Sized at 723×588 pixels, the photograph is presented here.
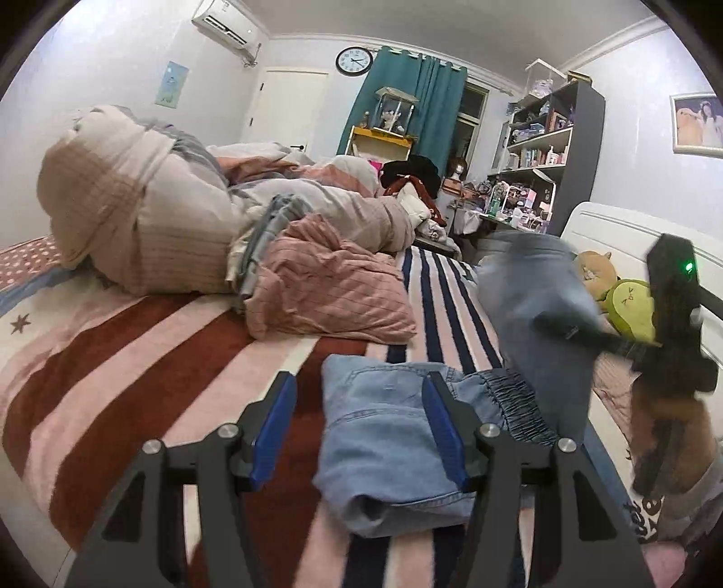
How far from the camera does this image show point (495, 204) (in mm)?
1563

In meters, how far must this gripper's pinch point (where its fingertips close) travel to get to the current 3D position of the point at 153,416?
0.223

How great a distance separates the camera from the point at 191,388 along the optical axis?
24.9cm

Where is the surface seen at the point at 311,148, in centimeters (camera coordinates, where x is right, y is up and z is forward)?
(-55.3, 180.2, 280.2)

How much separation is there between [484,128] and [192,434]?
3499 millimetres

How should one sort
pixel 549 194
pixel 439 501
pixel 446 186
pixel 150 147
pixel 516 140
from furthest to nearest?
pixel 446 186 > pixel 516 140 > pixel 549 194 > pixel 150 147 > pixel 439 501

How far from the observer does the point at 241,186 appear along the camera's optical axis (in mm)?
544

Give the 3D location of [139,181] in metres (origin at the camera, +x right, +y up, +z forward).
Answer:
(-0.322, 0.181, 0.280)

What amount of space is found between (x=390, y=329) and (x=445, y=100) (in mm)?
3069

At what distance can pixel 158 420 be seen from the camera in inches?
7.77

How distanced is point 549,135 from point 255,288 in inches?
85.56

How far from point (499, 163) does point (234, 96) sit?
302.6 cm

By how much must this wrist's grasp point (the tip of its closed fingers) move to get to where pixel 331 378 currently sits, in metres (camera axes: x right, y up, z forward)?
(-0.030, -0.046, 0.166)

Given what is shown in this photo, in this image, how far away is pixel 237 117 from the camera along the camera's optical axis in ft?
8.277

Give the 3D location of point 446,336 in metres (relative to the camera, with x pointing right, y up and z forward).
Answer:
(0.185, -0.068, 0.562)

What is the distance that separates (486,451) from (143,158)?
50.1 cm

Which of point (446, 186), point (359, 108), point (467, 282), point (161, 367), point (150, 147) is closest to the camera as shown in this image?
point (161, 367)

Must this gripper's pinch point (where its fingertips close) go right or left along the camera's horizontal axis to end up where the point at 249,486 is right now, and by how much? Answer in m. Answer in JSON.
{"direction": "left", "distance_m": 0.030}

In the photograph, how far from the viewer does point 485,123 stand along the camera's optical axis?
96.15 inches

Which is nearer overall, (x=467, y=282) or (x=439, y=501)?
(x=439, y=501)

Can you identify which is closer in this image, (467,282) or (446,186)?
(467,282)

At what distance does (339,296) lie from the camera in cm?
43.7

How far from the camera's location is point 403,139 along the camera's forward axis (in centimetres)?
243.8

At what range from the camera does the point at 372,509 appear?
153 millimetres

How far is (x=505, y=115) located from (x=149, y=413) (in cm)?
366.7

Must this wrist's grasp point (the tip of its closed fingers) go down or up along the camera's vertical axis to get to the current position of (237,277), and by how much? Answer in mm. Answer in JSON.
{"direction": "up", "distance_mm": 74}

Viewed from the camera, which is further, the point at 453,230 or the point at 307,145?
the point at 307,145
